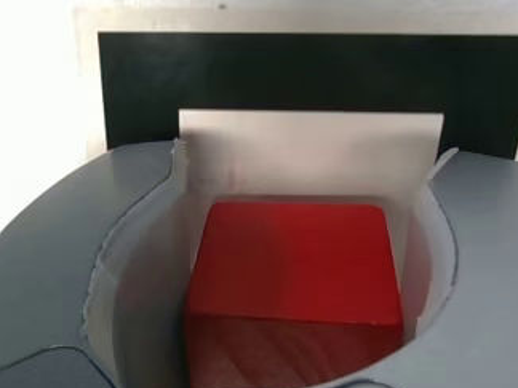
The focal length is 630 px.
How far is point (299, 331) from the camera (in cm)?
11.6
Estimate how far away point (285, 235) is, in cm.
13.3
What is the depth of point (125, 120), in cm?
15.1
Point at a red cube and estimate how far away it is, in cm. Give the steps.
Position in the image: (291, 307)
Edges: (186, 300), (395, 285)
Apparent span = sqrt((395 - 186)^2 + (300 - 285)^2) = 210 px
Physical span ≈ 4.0 cm
Distance = focal length * physical span / apparent span = 630 * 4.0 / 210 = 12.0 cm
